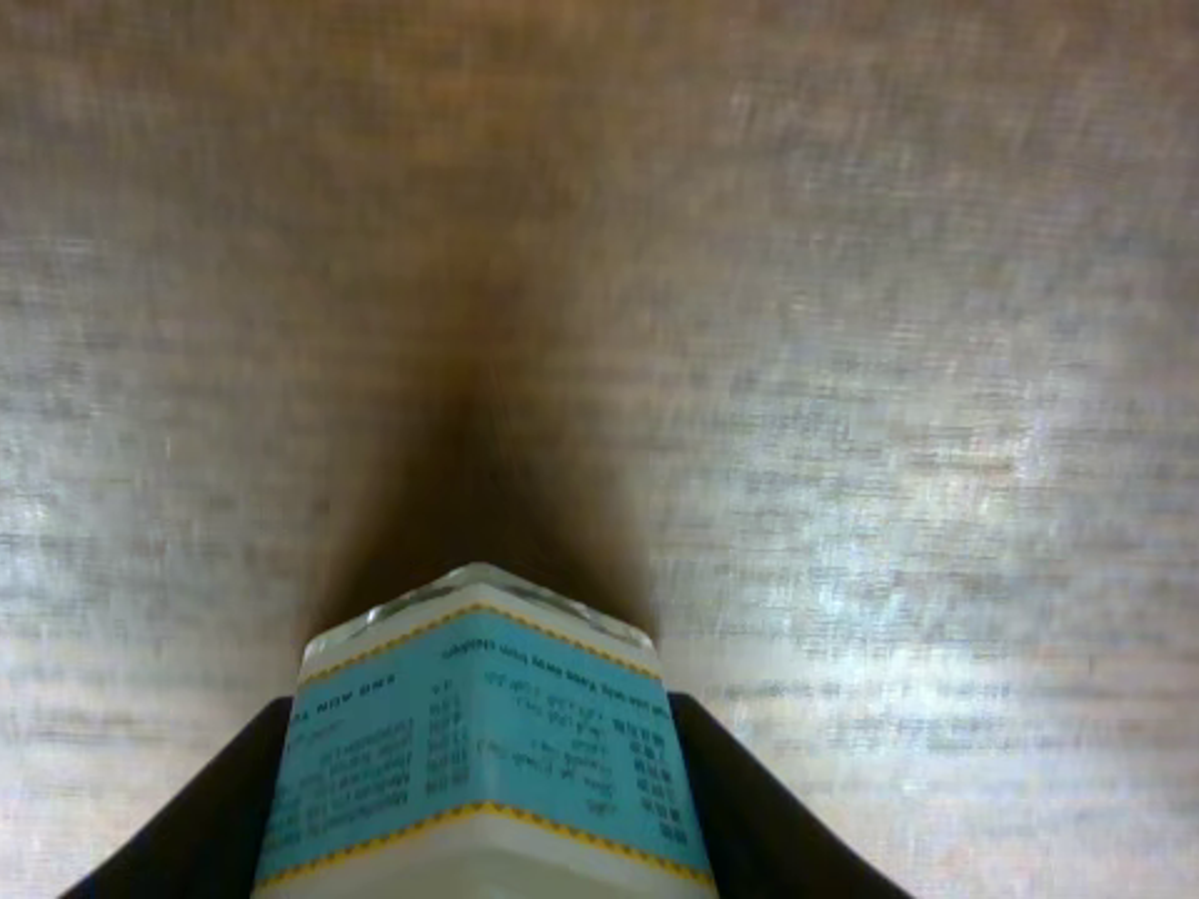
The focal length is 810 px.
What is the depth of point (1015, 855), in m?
0.12
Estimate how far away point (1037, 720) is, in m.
0.10
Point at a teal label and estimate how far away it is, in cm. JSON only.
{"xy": [480, 720], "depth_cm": 6.9}
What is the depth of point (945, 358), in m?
0.08
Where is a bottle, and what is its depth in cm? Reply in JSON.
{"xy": [480, 782], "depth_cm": 6.5}
